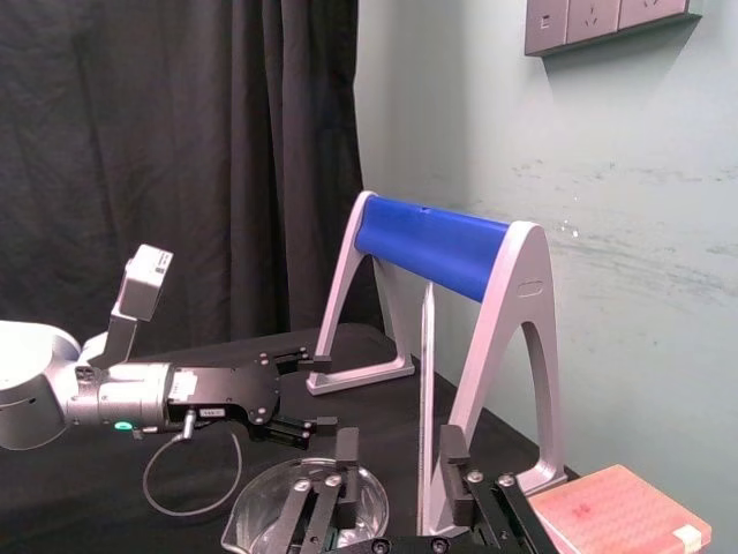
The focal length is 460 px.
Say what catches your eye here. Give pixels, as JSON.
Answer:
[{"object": "thermometer", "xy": [427, 392]}]

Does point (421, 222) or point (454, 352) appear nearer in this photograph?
point (421, 222)

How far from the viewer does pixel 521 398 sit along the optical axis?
3.075ft

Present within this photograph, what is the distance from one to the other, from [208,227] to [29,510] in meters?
0.825

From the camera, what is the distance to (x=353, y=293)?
1.236m

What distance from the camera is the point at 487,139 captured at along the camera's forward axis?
0.921m

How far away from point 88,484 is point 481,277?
444mm

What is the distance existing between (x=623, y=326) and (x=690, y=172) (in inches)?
9.41

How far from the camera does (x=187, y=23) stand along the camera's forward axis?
42.81 inches

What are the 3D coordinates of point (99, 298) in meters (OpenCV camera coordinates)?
(-0.749, 0.039, 1.233)

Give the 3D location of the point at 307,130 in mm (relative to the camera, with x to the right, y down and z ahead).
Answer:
(-138, -320, 948)

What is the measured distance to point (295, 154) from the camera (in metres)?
0.950

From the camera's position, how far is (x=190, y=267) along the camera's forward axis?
1200 mm

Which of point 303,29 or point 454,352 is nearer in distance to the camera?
point 303,29

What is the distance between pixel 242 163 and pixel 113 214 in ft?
1.351

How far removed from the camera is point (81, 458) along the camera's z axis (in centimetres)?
49.9

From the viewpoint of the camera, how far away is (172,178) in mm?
1169

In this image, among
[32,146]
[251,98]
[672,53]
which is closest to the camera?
[672,53]
